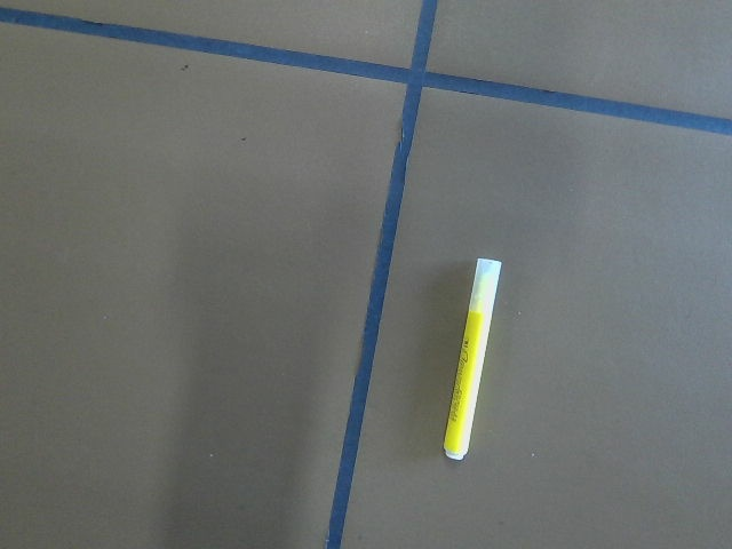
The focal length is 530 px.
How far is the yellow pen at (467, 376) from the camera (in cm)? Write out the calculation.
Physical size: about 13.2 cm
Edge pixels: (453, 457), (489, 259)
Size in the image = sqrt((489 - 453)^2 + (457 - 259)^2) = 201 px
Depth = focal length * physical size / size in the image = 530 * 13.2 / 201 = 34.8 cm
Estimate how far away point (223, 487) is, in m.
0.36
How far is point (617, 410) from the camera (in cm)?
35.2
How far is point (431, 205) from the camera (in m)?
0.36
